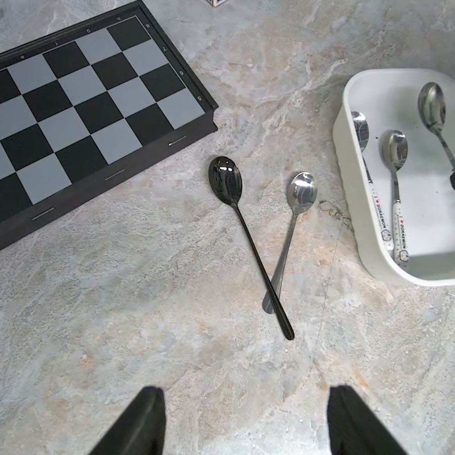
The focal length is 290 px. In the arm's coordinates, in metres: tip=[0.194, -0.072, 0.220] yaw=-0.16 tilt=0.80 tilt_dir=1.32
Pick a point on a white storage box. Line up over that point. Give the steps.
White storage box: pixel (449, 255)
Where the gripper would land: (227, 360)
Offset right in the image ≈ 0.268 m
Offset up in the image ≈ 0.110 m
Image right, in the arm's axes = (cos(yaw), sin(yaw)) = (cos(-0.16), sin(-0.16)) = (0.987, -0.159)
Image up, in the arm's axes = (-sin(yaw), cos(yaw)) = (0.159, 0.987)
Move = offset right × image right + offset up × image up = 0.268 × (0.987, -0.159) + 0.110 × (0.159, 0.987) = (0.282, 0.066) m
New position = tip + move = (0.194, -0.072) + (0.282, 0.066) = (0.476, -0.006) m
Distance to move = √(0.282² + 0.066²) = 0.290 m
Already lined up (within 0.02 m)? 0.290 ≥ 0.02, so no
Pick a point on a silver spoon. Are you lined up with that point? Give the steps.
Silver spoon: pixel (302, 190)
Where the gripper would land: (227, 360)
Offset right in the image ≈ 0.083 m
Offset up in the image ≈ 0.174 m
Image right, in the arm's axes = (cos(yaw), sin(yaw)) = (cos(-0.16), sin(-0.16)) = (0.987, -0.159)
Image up, in the arm's axes = (-sin(yaw), cos(yaw)) = (0.159, 0.987)
Move = offset right × image right + offset up × image up = 0.083 × (0.987, -0.159) + 0.174 × (0.159, 0.987) = (0.110, 0.159) m
New position = tip + move = (0.194, -0.072) + (0.110, 0.159) = (0.304, 0.087) m
Distance to move = √(0.110² + 0.159²) = 0.193 m
Lined up (within 0.02 m)? 0.193 ≥ 0.02, so no
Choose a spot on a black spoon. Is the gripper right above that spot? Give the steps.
Black spoon: pixel (224, 174)
Where the gripper would land: (227, 360)
Offset right in the image ≈ -0.008 m
Offset up in the image ≈ 0.187 m
Image right, in the arm's axes = (cos(yaw), sin(yaw)) = (cos(-0.16), sin(-0.16)) = (0.987, -0.159)
Image up, in the arm's axes = (-sin(yaw), cos(yaw)) = (0.159, 0.987)
Move = offset right × image right + offset up × image up = -0.008 × (0.987, -0.159) + 0.187 × (0.159, 0.987) = (0.022, 0.186) m
New position = tip + move = (0.194, -0.072) + (0.022, 0.186) = (0.216, 0.114) m
Distance to move = √(0.022² + 0.186²) = 0.187 m
Lined up (within 0.02 m)? 0.187 ≥ 0.02, so no
